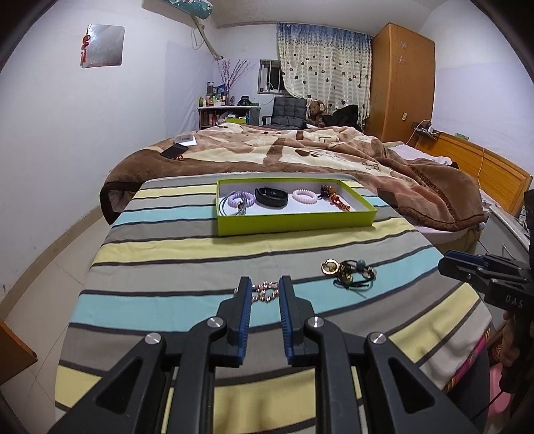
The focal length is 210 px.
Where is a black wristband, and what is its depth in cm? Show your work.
Location: (273, 198)
Edges: (255, 194), (288, 200)
Apparent span = sqrt((288 - 255)**2 + (200 - 194)**2) = 34 px
Real span ~ 6.2 cm
Distance from the camera = focal length * real span / apparent span = 210 * 6.2 / 34 = 38.3 cm
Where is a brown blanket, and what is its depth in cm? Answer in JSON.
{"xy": [219, 153], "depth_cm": 89.2}
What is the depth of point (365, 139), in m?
1.280
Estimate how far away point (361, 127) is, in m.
2.235
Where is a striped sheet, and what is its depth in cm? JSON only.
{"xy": [162, 271], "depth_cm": 22.8}
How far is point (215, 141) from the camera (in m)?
1.071
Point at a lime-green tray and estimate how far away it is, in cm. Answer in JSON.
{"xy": [280, 222], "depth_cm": 30.1}
